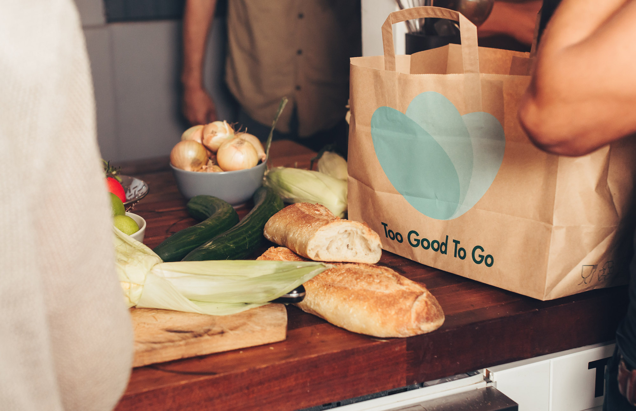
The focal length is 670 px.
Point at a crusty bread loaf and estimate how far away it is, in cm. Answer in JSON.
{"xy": [367, 299], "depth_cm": 73.8}
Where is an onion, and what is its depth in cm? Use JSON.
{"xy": [236, 154], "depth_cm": 108.7}
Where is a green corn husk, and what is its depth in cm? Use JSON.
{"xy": [204, 280], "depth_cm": 76.6}
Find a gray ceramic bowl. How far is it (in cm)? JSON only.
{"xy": [220, 183], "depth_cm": 108.7}
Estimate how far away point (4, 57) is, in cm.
47.6
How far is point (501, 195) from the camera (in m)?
0.774
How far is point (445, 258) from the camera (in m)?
0.842
